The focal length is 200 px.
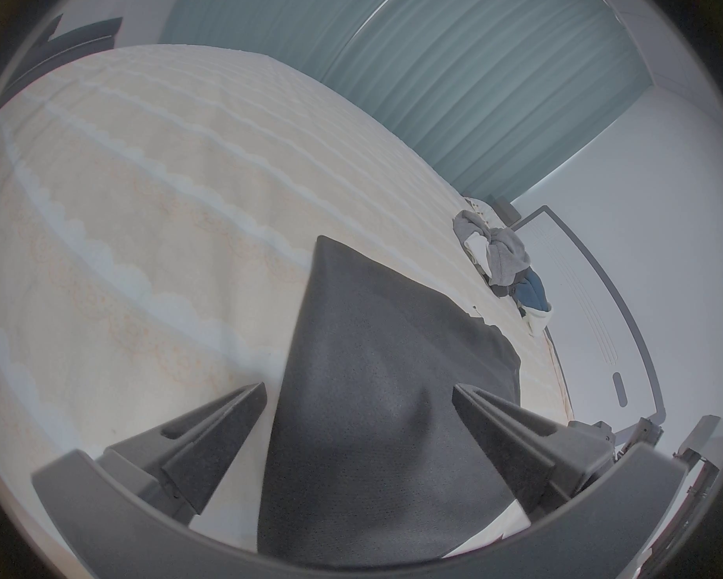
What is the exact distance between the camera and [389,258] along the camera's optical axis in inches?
8.23

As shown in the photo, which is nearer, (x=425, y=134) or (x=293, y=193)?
(x=293, y=193)

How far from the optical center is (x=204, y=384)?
0.068 metres

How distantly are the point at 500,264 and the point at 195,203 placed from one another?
0.508 metres

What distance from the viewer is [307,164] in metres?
0.210

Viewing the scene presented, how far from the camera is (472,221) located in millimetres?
498

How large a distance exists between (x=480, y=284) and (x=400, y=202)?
23.4 cm

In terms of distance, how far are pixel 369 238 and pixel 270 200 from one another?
4.02 inches

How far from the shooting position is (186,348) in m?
0.071

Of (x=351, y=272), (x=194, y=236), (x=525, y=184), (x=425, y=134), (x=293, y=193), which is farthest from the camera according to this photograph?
(x=525, y=184)

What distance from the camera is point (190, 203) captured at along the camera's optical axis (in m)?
0.102

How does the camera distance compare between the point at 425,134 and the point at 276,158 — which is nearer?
the point at 276,158

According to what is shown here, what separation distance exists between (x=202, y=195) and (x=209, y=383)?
12.2 centimetres

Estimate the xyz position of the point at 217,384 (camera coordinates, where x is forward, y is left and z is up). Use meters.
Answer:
(0.072, 0.063, -0.041)

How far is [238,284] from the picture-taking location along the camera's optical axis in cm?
10.2

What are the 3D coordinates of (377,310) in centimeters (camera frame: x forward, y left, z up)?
(14.5, -1.2, -1.5)

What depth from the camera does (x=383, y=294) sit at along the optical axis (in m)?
0.156

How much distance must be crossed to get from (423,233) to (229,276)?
290 mm

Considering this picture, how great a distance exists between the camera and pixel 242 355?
8.5cm

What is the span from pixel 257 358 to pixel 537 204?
1907 mm

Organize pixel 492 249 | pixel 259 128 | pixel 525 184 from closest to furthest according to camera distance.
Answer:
pixel 259 128
pixel 492 249
pixel 525 184

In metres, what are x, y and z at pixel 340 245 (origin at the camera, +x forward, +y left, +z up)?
(0.161, 0.017, 0.035)

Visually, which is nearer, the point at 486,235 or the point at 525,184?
the point at 486,235
